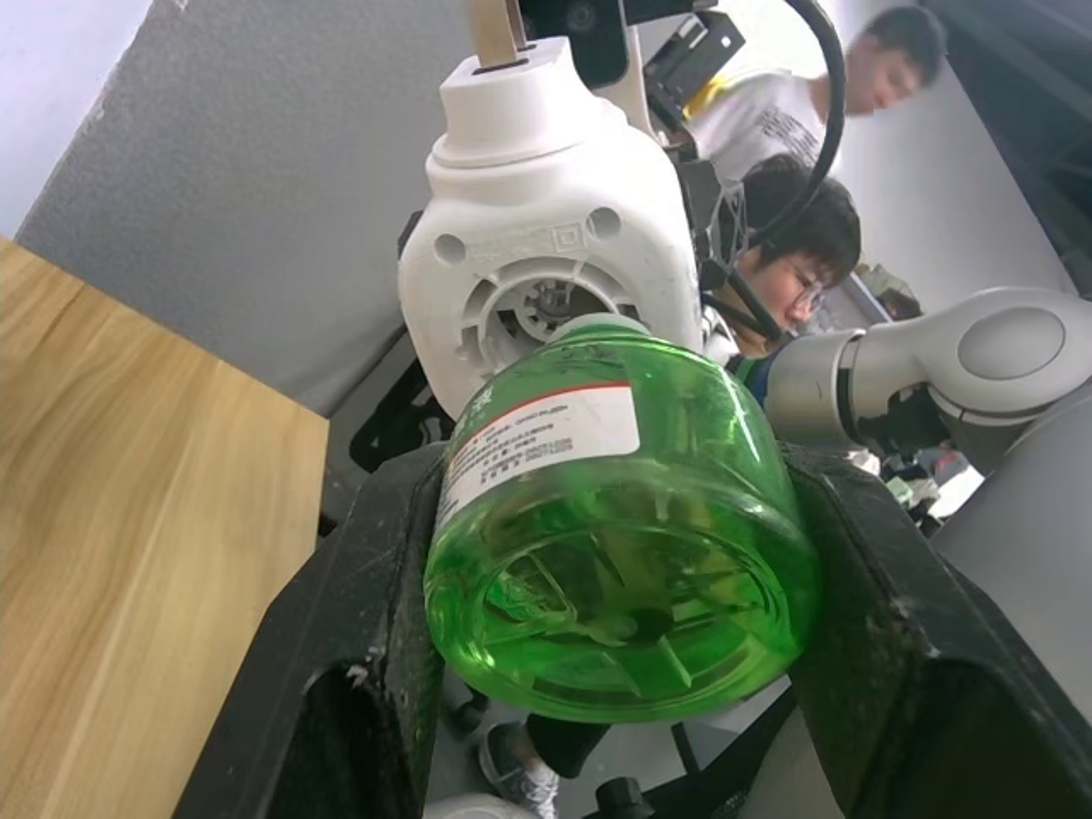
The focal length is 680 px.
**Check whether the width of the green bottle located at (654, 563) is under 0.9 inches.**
no

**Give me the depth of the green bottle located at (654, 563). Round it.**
7 centimeters

